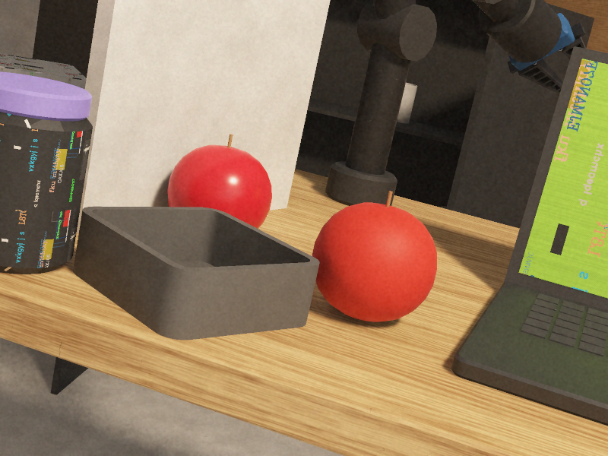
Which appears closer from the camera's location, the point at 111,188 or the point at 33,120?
the point at 33,120

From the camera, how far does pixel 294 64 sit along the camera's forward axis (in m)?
0.821

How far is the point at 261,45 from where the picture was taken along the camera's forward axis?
2.540 feet

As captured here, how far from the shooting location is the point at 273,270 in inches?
21.34

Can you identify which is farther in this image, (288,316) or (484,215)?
(484,215)

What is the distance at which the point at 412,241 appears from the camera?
0.580 meters

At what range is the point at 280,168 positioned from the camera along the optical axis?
0.854 m

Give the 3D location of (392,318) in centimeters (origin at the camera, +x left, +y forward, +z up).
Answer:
(-5.6, 59.6, -5.7)

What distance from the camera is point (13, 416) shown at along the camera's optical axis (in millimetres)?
1794

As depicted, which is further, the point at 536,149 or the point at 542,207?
the point at 536,149

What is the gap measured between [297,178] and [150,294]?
0.534 meters

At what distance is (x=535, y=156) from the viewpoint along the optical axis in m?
1.947

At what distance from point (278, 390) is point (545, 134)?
157.6 cm

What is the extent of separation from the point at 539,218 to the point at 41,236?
0.388 meters

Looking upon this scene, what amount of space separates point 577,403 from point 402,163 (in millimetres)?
1807

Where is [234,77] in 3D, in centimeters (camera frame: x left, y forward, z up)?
(5.6, 75.7, 12.2)

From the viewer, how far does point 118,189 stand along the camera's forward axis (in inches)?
26.94
